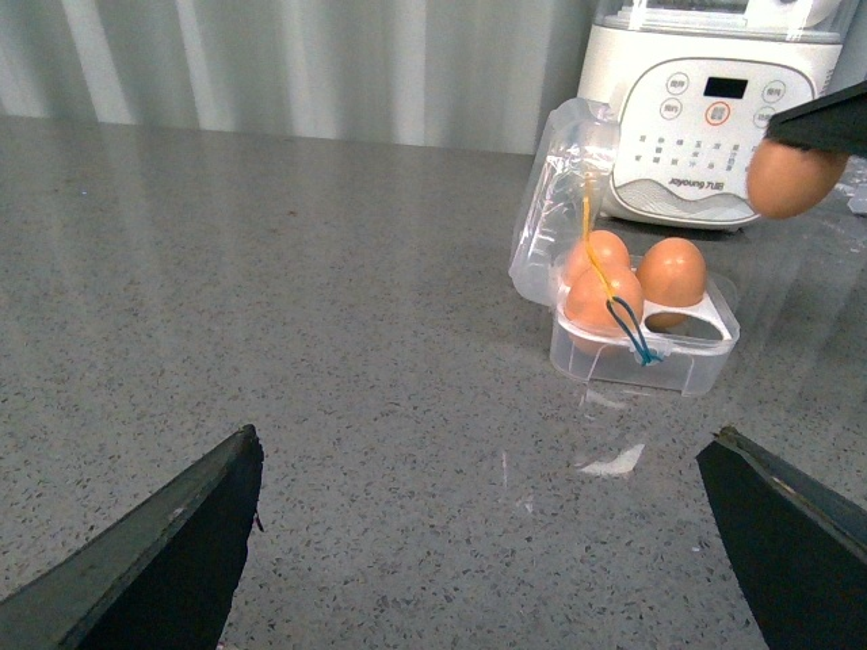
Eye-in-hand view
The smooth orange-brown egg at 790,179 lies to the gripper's right.
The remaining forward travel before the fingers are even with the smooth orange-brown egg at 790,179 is 17.1 cm.
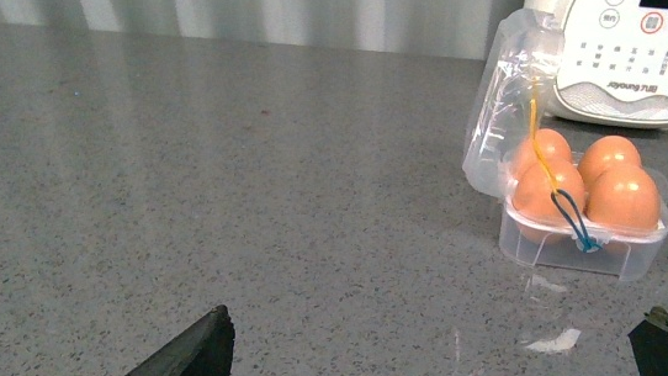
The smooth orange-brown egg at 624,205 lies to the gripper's right.
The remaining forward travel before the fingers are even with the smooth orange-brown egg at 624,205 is 17.3 cm.
